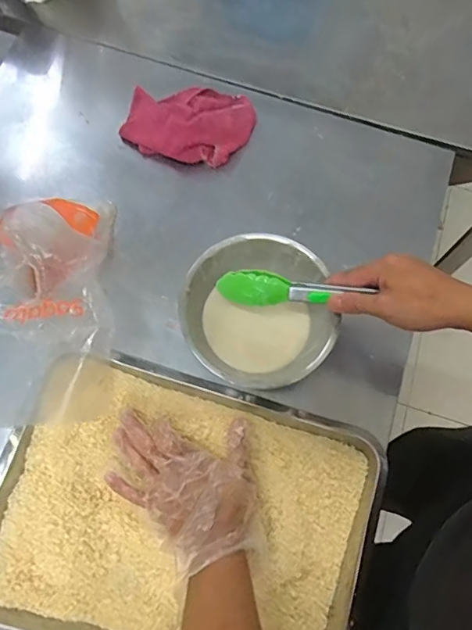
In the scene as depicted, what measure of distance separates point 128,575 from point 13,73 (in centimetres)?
67.3

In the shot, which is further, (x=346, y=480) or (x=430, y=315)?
(x=346, y=480)

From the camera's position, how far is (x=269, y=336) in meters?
0.567

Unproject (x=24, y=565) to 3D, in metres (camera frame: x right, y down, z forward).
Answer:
(-0.217, 0.257, 0.491)

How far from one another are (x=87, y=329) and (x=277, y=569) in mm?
318

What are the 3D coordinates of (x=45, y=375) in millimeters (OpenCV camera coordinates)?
(-204, 65, 515)

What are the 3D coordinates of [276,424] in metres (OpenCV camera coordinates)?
(0.045, 0.122, 0.534)

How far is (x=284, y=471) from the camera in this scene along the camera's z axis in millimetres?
515

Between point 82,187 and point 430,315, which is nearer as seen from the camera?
point 430,315

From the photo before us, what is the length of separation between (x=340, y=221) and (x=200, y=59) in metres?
0.351

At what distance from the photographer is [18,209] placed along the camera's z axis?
1.744 ft

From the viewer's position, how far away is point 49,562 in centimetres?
49.1

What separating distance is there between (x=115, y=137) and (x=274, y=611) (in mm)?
609

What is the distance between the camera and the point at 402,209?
0.656 meters

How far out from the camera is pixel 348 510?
0.508 metres

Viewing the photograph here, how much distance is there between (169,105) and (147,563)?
1.847 ft

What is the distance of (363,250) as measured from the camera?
638 mm

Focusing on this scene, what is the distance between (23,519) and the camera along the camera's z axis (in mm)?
493

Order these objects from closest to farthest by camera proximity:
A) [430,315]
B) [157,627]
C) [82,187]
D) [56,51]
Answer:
[430,315] < [157,627] < [82,187] < [56,51]

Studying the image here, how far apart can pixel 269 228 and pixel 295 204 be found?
49 millimetres

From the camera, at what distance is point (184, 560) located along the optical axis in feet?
1.482

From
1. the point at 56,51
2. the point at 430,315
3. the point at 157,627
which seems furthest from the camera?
the point at 56,51

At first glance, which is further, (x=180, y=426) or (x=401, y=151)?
(x=401, y=151)
